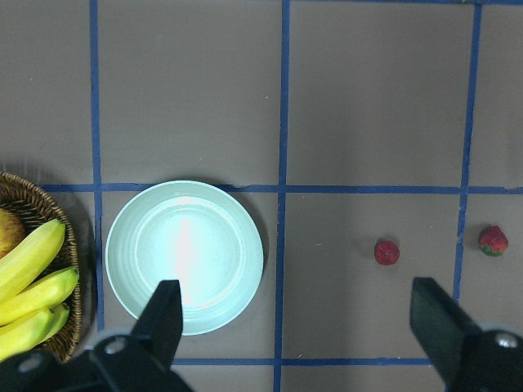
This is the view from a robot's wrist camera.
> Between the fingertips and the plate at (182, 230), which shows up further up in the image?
the plate at (182, 230)
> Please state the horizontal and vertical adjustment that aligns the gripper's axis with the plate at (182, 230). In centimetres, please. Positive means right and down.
-13.0, 7.7
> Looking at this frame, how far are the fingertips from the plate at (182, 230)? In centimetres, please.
36.0
